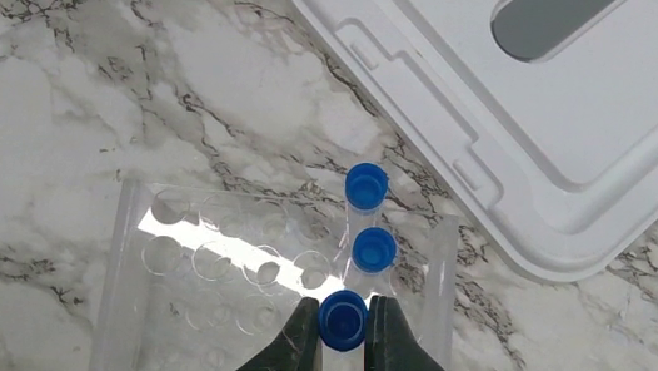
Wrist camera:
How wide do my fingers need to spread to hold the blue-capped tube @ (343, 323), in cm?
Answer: 1.1 cm.
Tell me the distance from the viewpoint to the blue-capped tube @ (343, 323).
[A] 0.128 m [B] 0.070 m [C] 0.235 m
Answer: A
